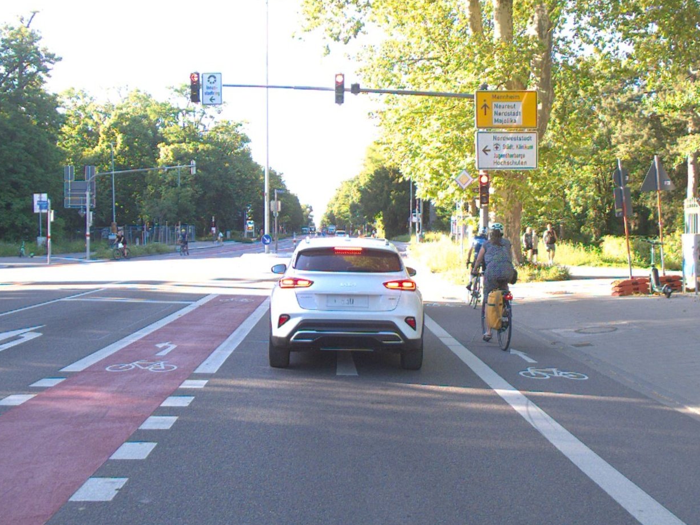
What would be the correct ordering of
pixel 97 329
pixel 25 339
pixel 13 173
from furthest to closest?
pixel 13 173 → pixel 97 329 → pixel 25 339

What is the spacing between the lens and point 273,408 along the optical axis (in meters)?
8.38

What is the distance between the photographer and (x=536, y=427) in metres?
7.68

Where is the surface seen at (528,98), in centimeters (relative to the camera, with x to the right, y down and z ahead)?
(512, -451, 2641)

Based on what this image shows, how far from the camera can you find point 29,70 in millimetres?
71315

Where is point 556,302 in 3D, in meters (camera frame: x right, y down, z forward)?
(4.53, 0.85, 20.21)

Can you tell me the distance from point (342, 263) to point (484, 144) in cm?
1662

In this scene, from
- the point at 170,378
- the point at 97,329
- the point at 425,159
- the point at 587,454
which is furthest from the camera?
the point at 425,159

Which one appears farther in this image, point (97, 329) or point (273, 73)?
point (273, 73)

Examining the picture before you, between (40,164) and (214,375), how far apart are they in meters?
63.3

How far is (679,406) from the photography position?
892 centimetres

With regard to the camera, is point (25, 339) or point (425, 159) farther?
point (425, 159)

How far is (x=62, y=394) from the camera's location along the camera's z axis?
887 cm

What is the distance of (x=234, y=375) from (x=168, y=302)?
10.7m

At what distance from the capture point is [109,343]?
12.9m

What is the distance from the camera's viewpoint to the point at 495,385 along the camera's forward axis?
9800 millimetres

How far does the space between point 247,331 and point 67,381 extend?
5189mm

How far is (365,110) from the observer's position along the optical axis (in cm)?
3046

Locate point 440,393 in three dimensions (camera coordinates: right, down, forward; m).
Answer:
(0.90, 1.24, 9.20)

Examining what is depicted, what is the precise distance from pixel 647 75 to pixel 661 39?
4.00ft

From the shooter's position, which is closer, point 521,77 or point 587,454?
point 587,454

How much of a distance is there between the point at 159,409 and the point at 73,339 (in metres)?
5.96

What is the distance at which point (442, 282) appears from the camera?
2959cm
